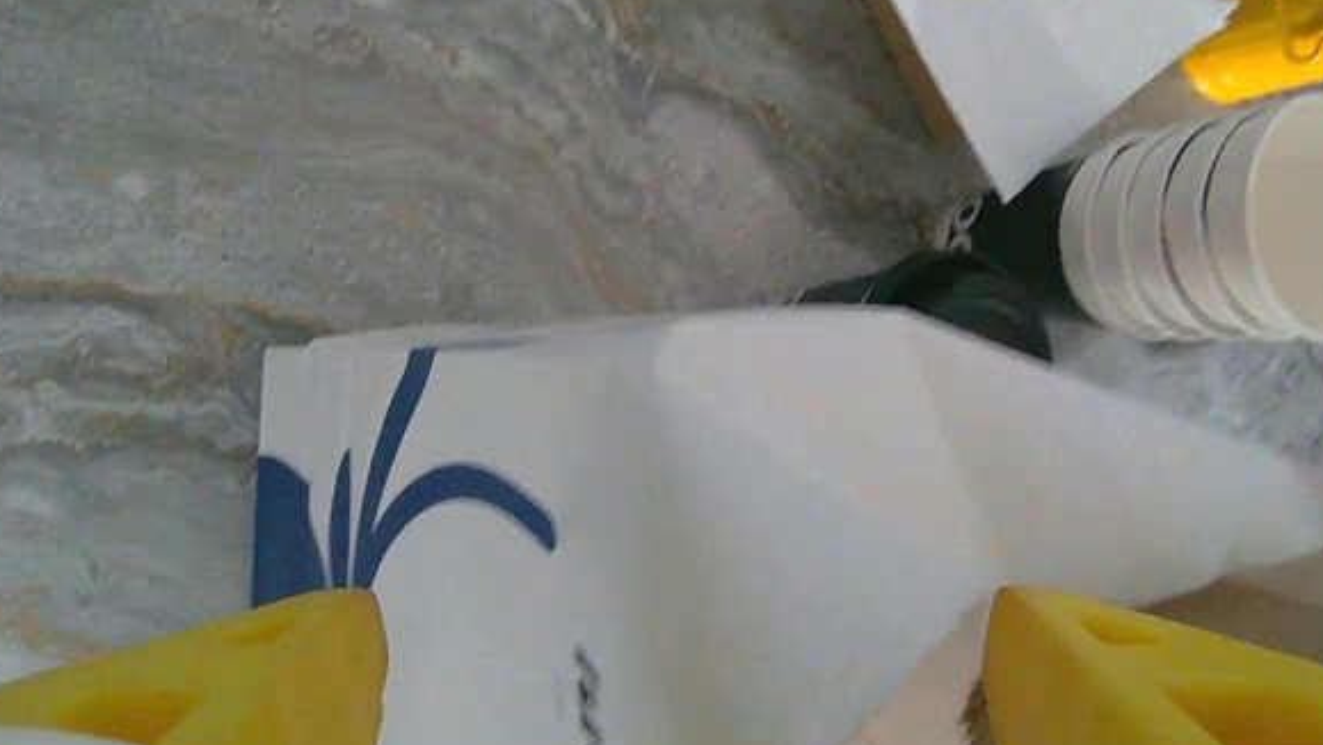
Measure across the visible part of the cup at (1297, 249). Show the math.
True size ≈ 8.2 cm
Edge pixels: (1297, 99), (1297, 334)
Size in the image = 334 - 99 = 235 px
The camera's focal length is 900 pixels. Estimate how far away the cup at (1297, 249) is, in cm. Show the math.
Depth = focal length * true size / size in the image = 900 * 8.2 / 235 = 31.4 cm
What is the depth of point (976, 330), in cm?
32.7
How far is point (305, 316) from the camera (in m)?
0.35
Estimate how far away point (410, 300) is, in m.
0.36
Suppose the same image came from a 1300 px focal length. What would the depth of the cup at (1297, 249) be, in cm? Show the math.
Depth = focal length * true size / size in the image = 1300 * 8.2 / 235 = 45.4 cm
